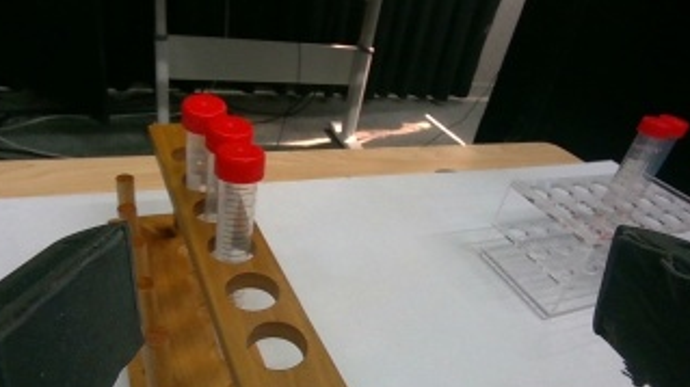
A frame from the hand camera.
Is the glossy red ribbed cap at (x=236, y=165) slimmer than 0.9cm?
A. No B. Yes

A.

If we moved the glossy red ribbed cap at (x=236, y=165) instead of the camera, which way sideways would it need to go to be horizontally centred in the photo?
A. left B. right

B.

